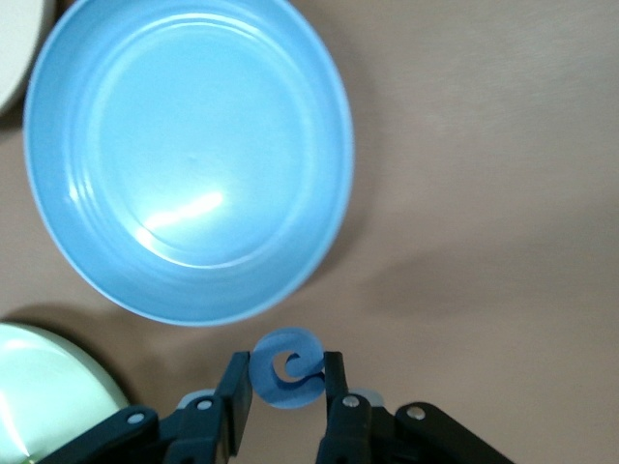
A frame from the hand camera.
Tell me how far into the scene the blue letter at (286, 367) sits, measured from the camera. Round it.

~15 cm

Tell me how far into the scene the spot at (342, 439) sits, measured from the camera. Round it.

~9 cm

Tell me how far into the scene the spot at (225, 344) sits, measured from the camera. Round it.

~26 cm

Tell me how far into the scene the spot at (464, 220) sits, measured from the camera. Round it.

~21 cm

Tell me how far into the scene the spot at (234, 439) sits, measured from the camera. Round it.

~12 cm

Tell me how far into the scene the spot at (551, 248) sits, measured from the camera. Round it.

~21 cm

